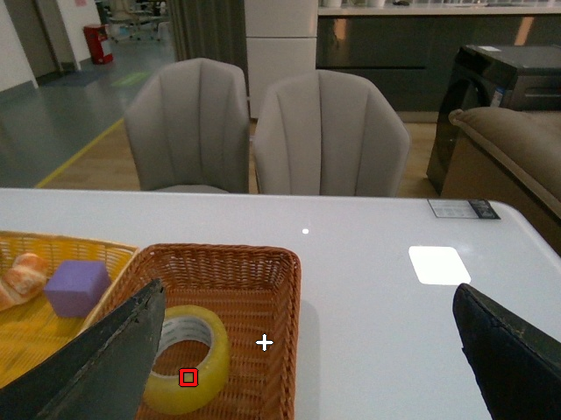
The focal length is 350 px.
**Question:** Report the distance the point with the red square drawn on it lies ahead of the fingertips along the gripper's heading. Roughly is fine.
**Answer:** 15 centimeters

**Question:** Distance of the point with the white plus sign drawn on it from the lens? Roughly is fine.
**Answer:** 47 centimeters

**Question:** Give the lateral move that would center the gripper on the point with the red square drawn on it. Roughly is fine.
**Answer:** 11 centimeters left

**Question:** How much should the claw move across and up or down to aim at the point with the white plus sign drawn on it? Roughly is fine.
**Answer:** 3 centimeters left; 31 centimeters down

